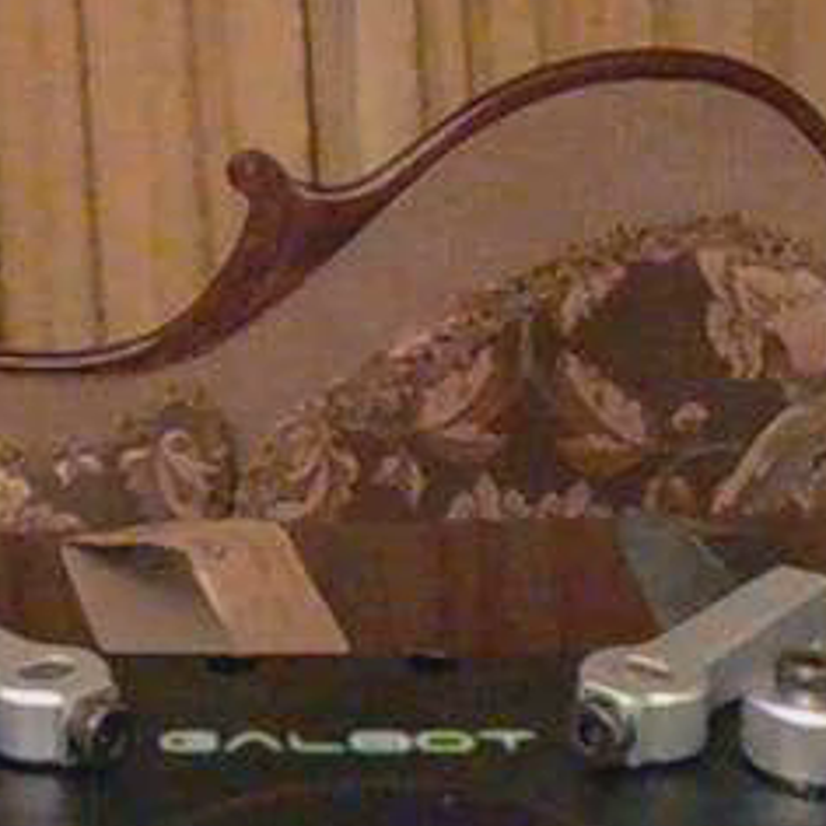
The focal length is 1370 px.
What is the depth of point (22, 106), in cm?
239.4
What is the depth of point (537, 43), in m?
2.315
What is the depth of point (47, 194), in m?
2.404
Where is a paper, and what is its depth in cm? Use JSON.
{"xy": [197, 586], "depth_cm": 50.2}
